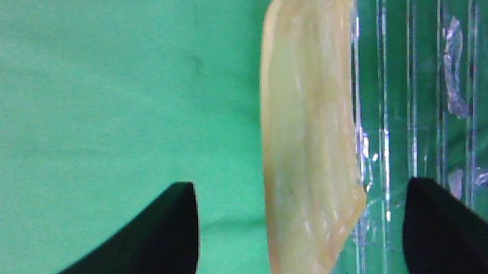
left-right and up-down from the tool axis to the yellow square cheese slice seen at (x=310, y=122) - Right: 0.4 centimetres / up: 1.5 centimetres
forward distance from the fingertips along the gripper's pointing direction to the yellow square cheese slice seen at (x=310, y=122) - 2.3 centimetres
